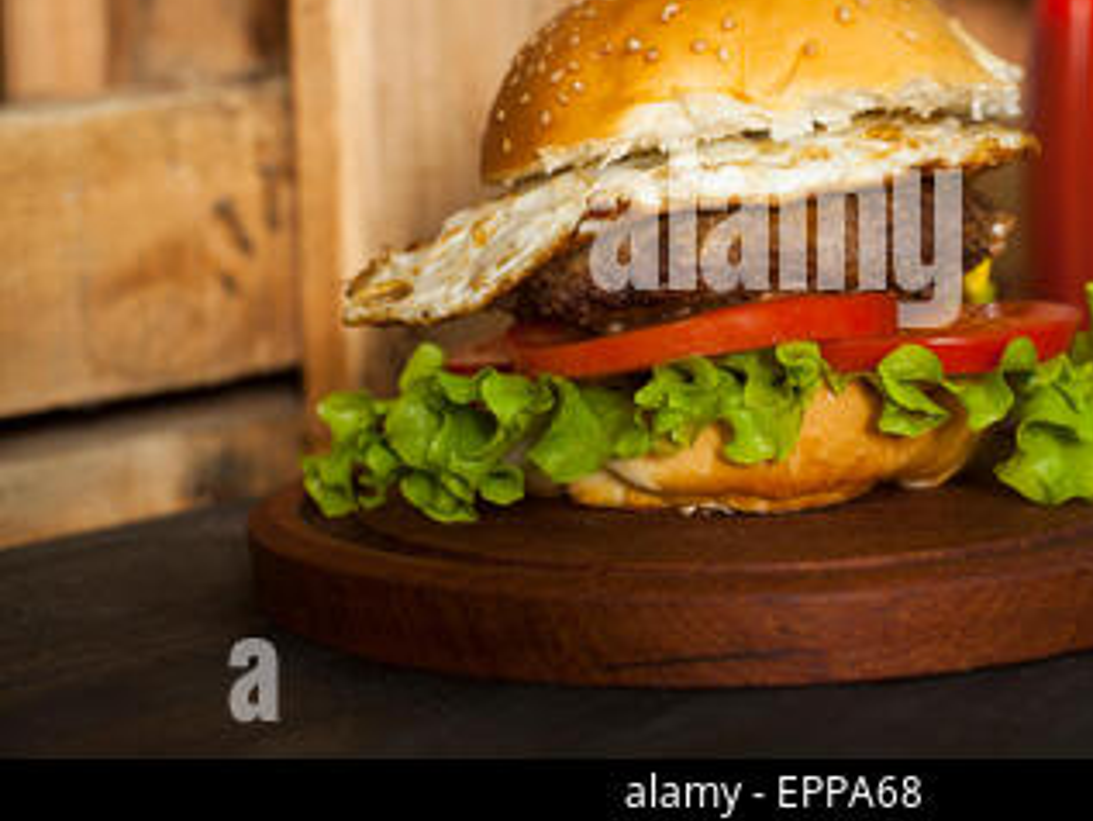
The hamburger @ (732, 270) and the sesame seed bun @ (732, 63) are 1.7 inches apart.
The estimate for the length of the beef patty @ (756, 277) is 4.3 inches.
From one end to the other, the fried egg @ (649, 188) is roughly 5.8 inches.
